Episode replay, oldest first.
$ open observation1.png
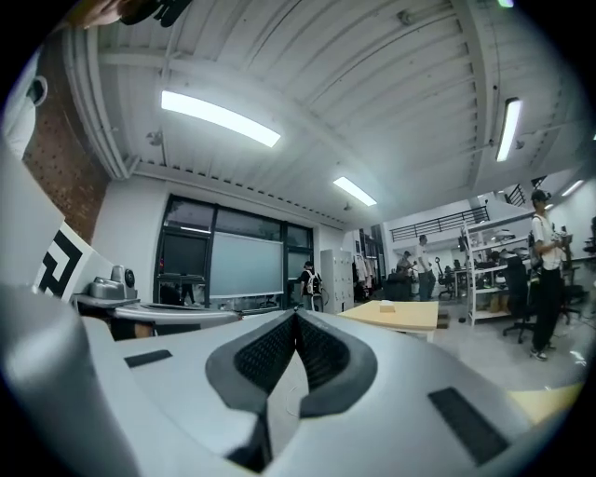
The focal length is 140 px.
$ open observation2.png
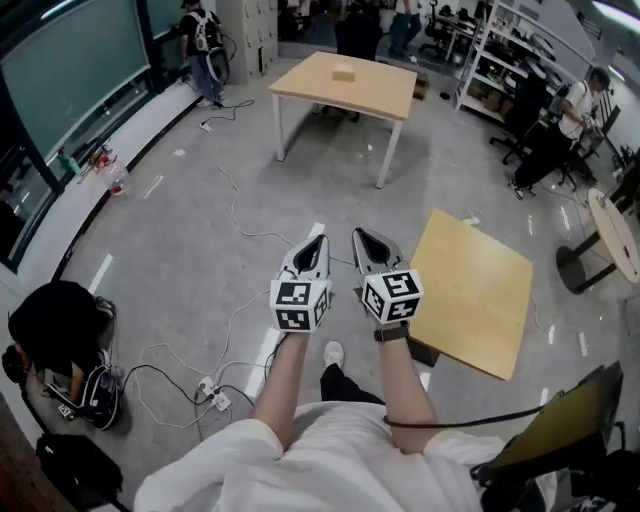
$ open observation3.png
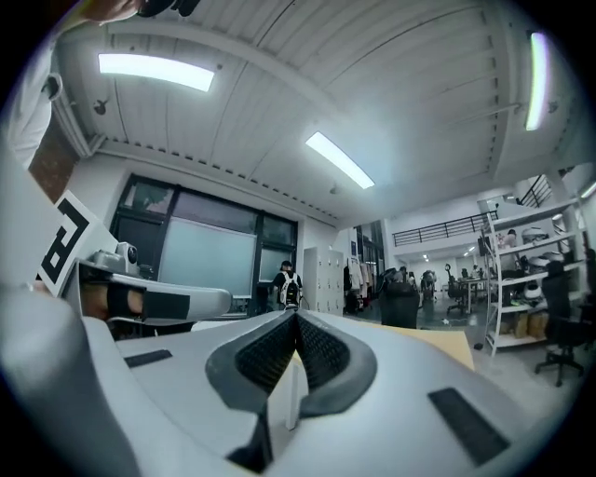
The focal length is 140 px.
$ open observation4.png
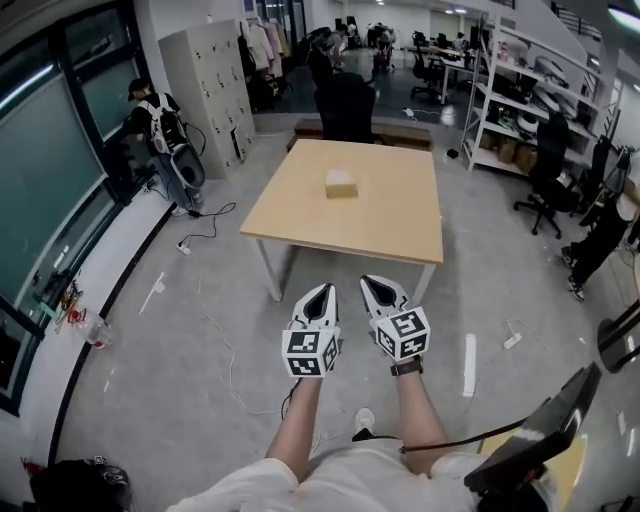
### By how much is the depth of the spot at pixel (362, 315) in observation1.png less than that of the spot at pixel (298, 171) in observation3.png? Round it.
0.8 m.

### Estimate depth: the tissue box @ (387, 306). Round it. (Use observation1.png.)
1.3 m.

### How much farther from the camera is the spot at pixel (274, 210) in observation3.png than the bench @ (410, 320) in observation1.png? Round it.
1.9 m.

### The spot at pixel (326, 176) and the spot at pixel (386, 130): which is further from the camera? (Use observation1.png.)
The spot at pixel (326, 176).

